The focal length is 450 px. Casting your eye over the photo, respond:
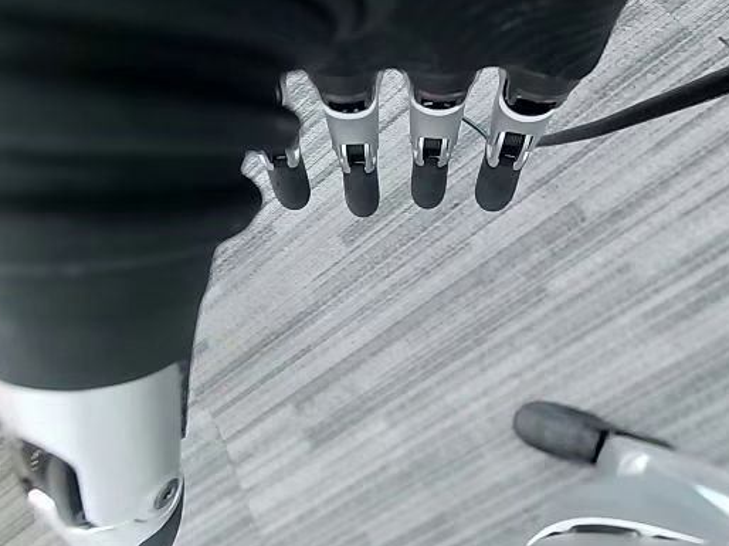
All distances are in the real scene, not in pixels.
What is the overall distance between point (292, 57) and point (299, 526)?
2.546ft

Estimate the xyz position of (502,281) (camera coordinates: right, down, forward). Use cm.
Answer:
(19.7, 1.3, 64.9)

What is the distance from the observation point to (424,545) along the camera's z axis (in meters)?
0.621

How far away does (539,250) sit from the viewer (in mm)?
639

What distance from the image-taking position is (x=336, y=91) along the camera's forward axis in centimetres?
11.6

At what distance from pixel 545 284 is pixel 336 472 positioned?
1.390ft

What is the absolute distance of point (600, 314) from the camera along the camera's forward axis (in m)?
0.596

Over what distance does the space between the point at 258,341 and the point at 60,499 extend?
2.460 feet

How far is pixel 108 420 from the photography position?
0.192ft

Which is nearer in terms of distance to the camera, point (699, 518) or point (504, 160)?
point (504, 160)

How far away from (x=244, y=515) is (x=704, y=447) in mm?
673

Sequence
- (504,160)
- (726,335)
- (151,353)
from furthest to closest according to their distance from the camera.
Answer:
(726,335), (504,160), (151,353)

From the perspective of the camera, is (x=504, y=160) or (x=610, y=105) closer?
(x=504, y=160)

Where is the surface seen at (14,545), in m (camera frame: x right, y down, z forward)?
(-0.810, 0.630, 0.952)

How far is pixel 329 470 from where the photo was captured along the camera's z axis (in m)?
0.695

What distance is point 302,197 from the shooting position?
0.181 m

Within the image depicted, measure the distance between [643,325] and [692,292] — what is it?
0.218 feet

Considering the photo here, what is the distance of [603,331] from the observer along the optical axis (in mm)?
591

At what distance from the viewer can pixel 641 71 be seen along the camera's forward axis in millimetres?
636

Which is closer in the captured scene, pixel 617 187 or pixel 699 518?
pixel 699 518

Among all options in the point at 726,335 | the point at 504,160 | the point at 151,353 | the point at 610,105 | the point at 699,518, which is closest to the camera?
the point at 151,353

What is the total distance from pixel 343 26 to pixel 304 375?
2.343 feet

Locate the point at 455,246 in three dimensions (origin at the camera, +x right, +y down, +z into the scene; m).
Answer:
(0.137, -0.040, 0.685)
